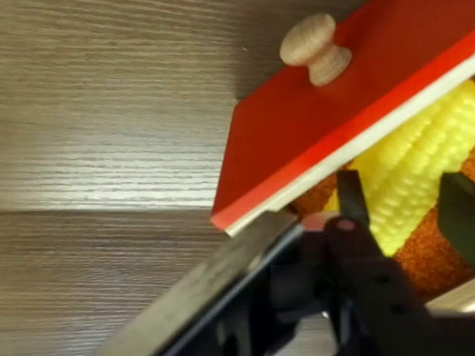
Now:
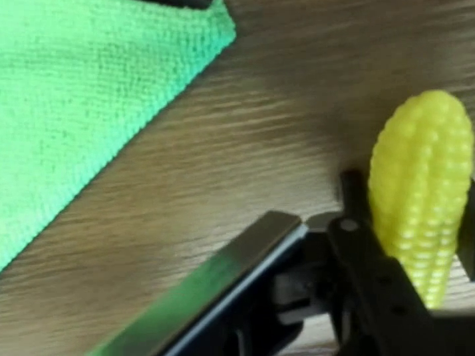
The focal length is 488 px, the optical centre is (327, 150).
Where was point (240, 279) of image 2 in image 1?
on the gripper
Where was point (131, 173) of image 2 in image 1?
out of view
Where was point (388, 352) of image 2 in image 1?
on the gripper
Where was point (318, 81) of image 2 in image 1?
out of view
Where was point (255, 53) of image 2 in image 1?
out of view
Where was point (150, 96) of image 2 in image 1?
out of view
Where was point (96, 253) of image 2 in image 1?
out of view
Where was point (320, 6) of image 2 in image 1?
out of view
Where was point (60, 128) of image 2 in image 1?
out of view
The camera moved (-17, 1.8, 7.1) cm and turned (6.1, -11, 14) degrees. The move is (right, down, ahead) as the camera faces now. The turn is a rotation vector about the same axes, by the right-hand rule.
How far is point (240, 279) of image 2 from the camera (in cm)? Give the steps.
Same point in image 1: it moves with the camera, so can't triangulate
Estimated depth ≈ 10.2 cm
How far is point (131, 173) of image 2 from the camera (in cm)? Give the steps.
Same point in image 1: out of view, so can't triangulate
Estimated depth ≈ 17.0 cm
